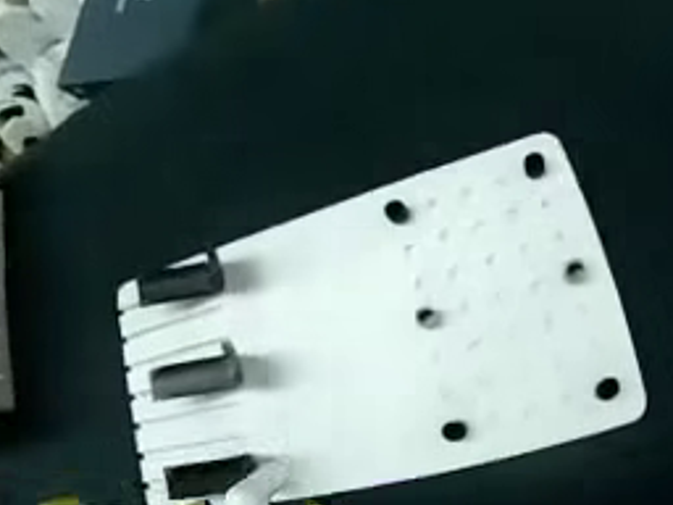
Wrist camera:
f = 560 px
1. Tell me how wide the white rectangular board is.
~15.6 cm.
